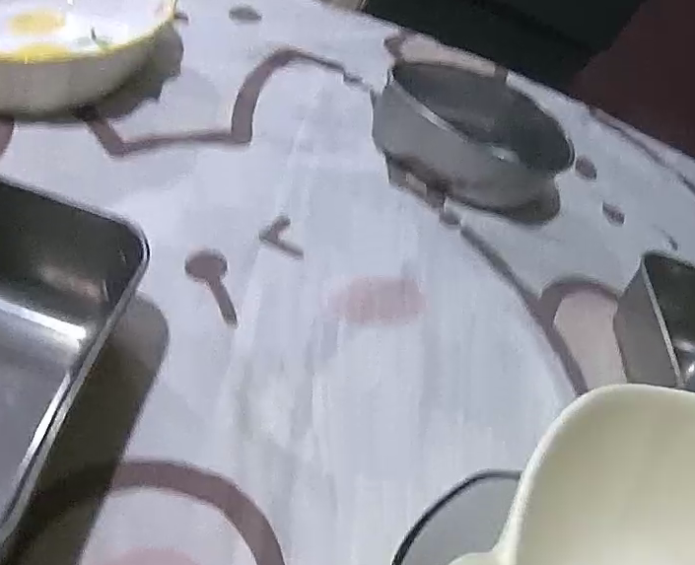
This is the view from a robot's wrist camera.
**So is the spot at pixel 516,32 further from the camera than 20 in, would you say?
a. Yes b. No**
a

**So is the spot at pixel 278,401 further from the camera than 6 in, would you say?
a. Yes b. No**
a

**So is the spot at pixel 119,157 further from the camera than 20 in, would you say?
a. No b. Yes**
a

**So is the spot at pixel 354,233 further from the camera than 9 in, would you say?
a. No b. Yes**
b

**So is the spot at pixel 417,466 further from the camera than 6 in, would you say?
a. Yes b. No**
a

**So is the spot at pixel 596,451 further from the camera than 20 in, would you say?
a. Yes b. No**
b

